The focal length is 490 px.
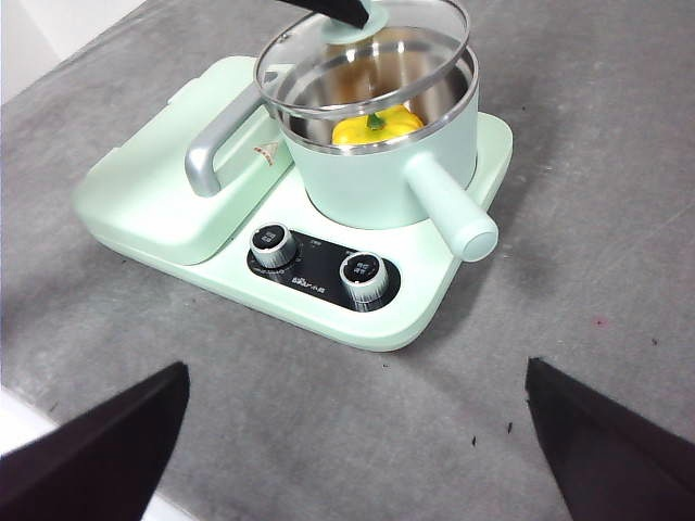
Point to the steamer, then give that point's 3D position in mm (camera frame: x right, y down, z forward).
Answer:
[375,174], at (13, -60, 347)

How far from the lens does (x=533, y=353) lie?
362mm

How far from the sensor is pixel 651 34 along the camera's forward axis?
1.874ft

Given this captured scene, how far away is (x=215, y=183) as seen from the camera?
1.336 ft

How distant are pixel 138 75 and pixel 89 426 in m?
0.805

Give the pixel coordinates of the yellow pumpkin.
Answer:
(377, 126)

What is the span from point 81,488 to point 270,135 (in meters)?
0.395

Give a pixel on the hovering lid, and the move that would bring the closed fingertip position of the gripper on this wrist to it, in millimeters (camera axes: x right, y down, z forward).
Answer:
(364, 55), offset (5, -173, 223)

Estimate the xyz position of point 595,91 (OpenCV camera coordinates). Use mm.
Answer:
(257, -180, 528)

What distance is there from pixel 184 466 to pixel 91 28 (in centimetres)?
132.2

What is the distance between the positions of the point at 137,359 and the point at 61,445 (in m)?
0.379

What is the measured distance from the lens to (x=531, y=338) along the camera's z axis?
37.0 centimetres

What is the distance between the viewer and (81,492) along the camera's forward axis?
0.083 metres

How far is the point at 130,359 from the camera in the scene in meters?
0.432

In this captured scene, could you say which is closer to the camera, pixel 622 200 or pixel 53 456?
pixel 53 456

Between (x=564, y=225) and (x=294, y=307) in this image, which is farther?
(x=564, y=225)

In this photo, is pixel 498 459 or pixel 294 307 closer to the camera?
pixel 498 459

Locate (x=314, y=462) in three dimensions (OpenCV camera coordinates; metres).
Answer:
(-0.029, 0.143, 0.344)

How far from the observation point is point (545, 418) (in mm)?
110

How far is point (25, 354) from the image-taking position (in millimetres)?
460
